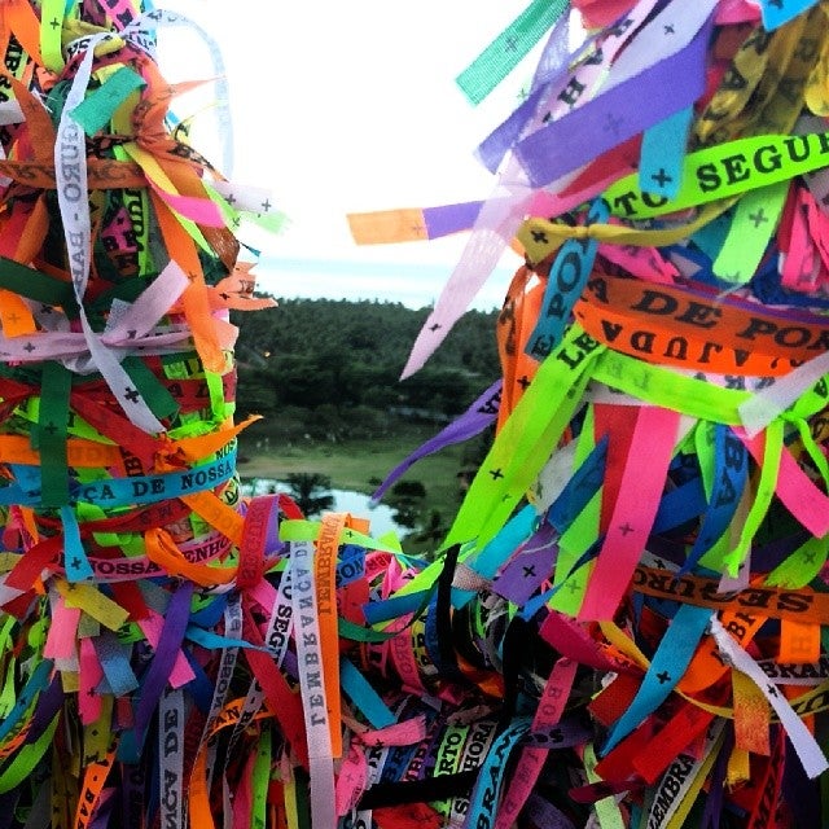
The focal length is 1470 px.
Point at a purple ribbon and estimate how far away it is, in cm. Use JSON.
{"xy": [617, 113], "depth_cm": 52.4}
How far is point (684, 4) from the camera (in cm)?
52.6
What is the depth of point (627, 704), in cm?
58.3
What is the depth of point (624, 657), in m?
0.58
